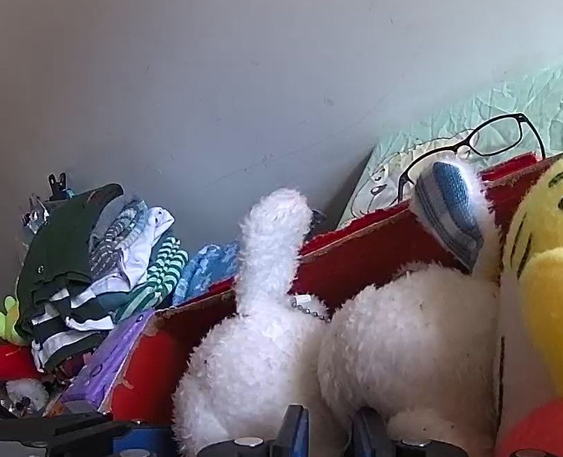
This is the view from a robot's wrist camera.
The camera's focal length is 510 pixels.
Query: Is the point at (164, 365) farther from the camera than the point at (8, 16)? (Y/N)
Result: N
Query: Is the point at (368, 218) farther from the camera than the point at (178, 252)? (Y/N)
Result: N
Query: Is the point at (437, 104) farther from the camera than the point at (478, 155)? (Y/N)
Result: Y
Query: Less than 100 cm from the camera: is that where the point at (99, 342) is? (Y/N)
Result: Y
